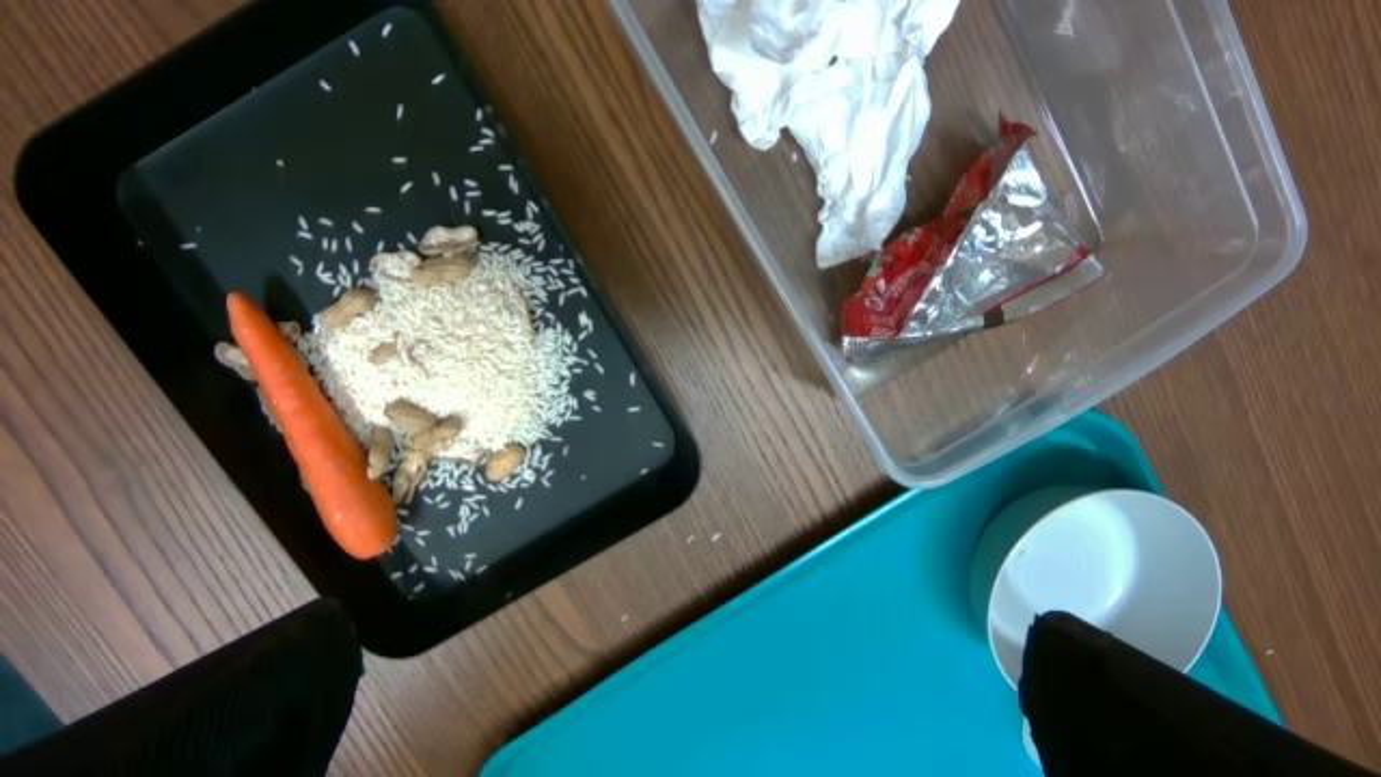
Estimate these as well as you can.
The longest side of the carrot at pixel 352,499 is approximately 13 cm.
